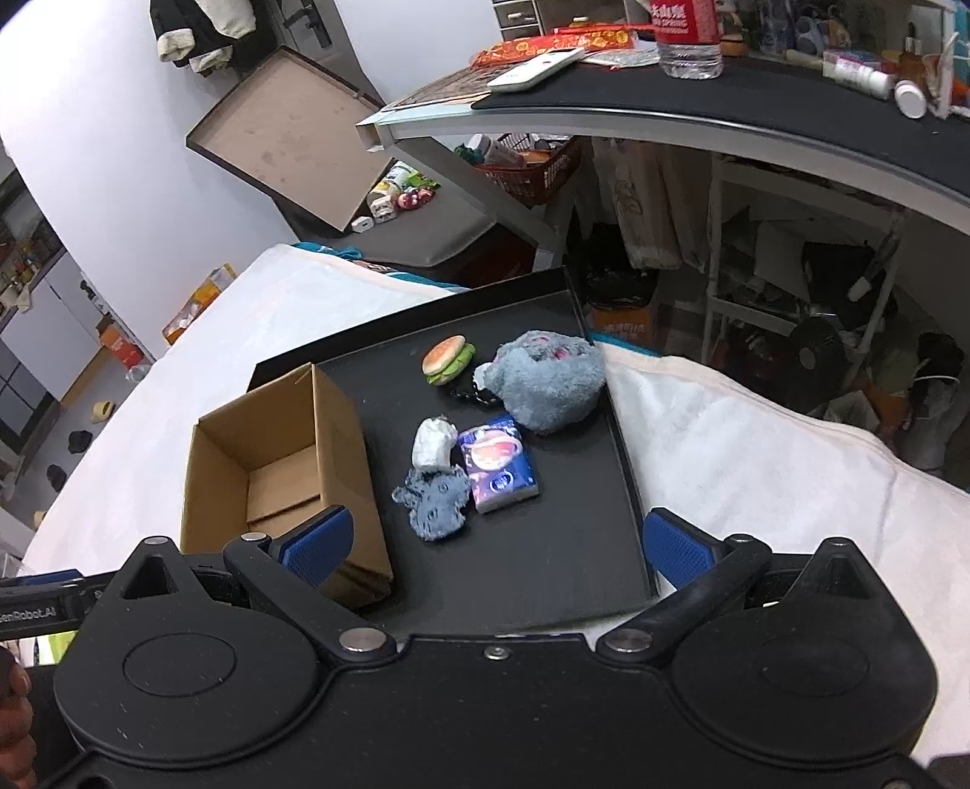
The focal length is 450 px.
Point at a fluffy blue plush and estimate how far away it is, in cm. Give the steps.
Location: (547, 376)
Opposite edges: (509, 412), (587, 341)
Apparent size = √((587 − 509)² + (412 − 341)²) = 105 px
Real size ≈ 8.7 cm
Depth = focal length × real size / apparent size = 450 × 8.7 / 105 = 37.3 cm
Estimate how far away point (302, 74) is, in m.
0.761
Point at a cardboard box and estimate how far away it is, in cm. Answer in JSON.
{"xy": [280, 453], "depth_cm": 43.9}
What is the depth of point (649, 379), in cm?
37.5
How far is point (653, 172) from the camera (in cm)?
57.5
